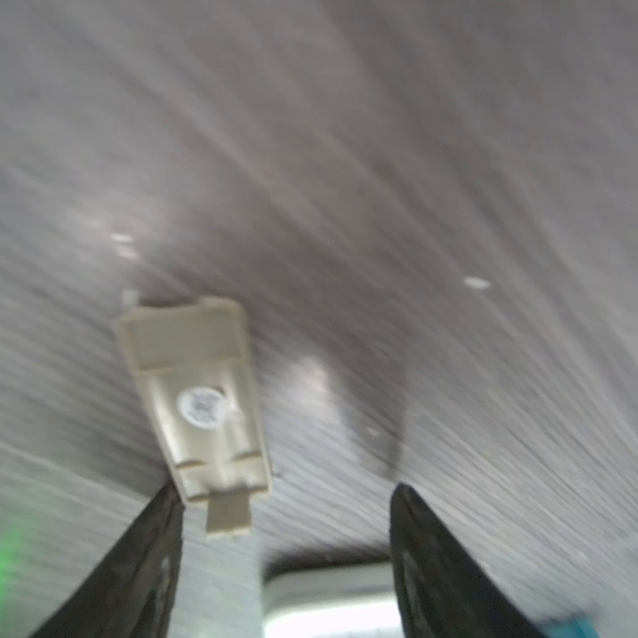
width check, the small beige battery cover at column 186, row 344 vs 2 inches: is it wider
No.
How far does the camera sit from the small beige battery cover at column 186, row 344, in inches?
2.9 inches.
